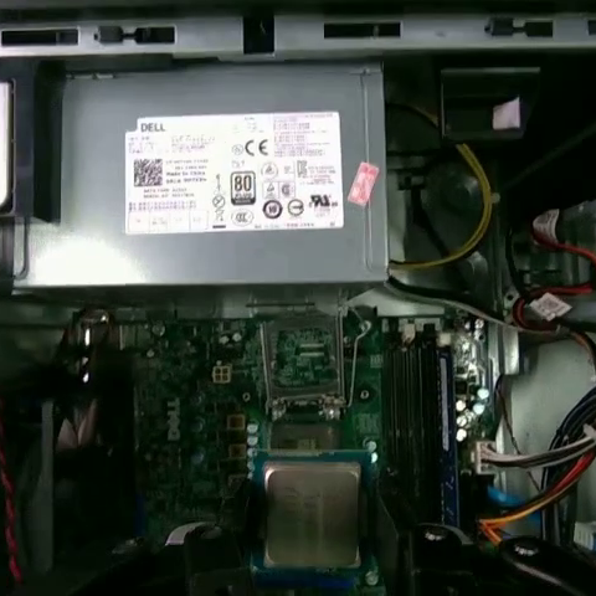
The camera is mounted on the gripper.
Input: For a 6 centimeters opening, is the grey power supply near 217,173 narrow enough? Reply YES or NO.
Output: NO
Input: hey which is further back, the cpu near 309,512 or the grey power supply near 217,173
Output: grey power supply
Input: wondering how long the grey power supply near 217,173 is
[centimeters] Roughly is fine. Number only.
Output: 12
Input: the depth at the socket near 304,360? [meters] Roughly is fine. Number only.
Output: 0.31
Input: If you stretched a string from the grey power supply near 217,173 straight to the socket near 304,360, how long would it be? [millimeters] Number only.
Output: 164
